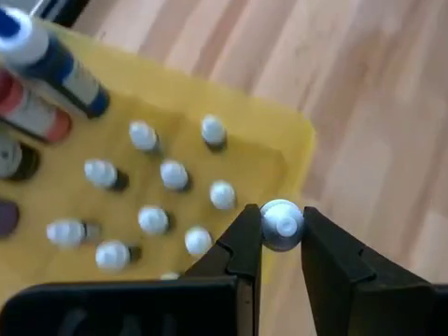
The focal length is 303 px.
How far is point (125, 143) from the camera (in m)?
0.258
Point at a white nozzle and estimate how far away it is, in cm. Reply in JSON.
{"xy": [22, 40], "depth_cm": 17.2}
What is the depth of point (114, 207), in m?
0.246
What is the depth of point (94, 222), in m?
0.242
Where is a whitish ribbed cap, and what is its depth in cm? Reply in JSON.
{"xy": [283, 224], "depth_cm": 9.6}
